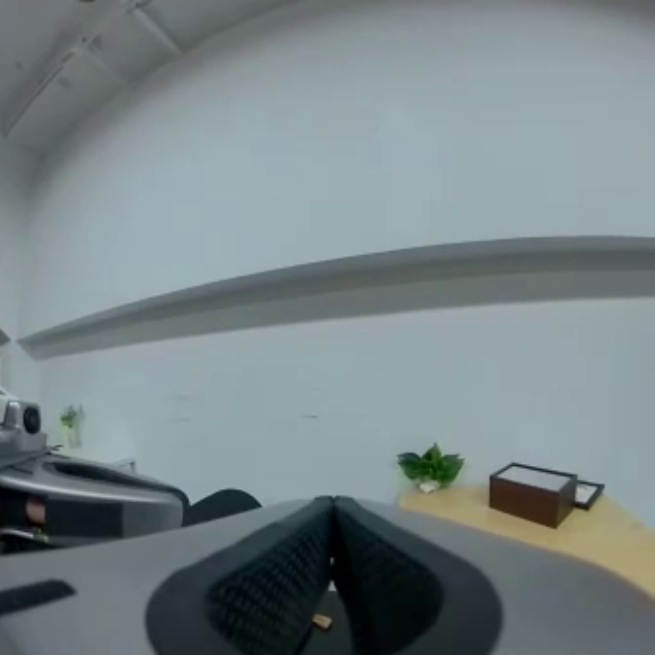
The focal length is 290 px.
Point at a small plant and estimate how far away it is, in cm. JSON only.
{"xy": [434, 471], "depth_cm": 87.7}
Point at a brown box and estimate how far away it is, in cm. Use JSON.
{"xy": [537, 496], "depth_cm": 60.0}
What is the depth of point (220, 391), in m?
1.166
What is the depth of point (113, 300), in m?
1.189
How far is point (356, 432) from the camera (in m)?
1.007
